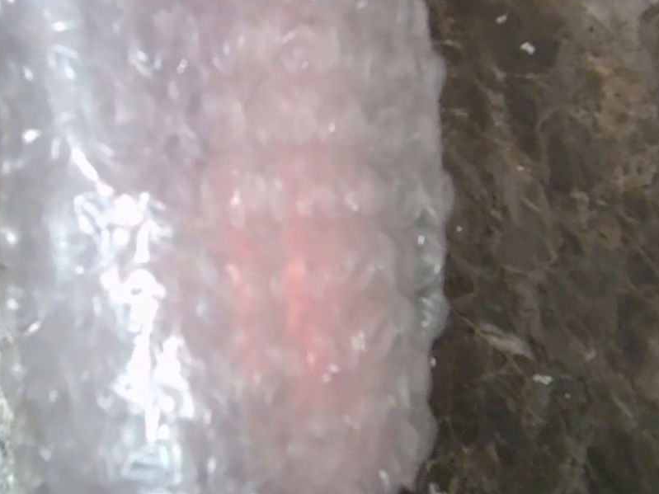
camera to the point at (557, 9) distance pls 146 mm
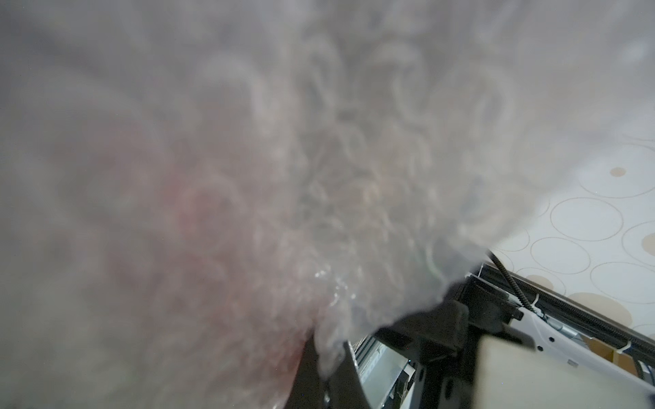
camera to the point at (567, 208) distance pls 506 mm
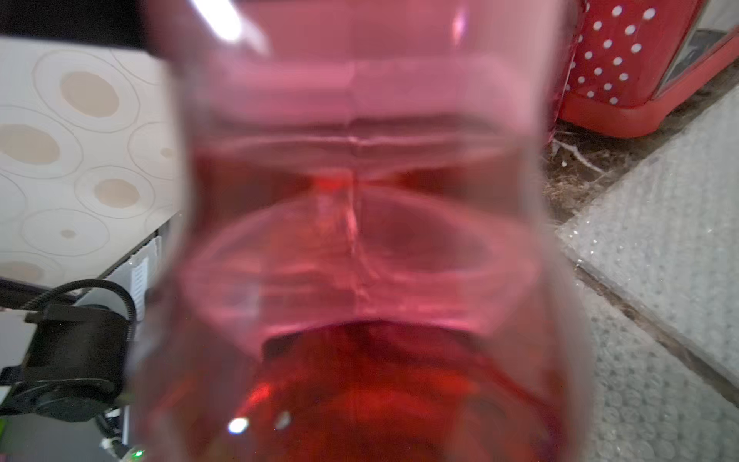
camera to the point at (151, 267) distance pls 469 mm
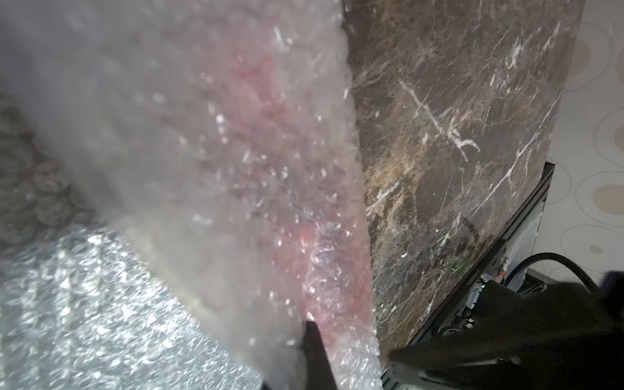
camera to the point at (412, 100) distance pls 202 mm
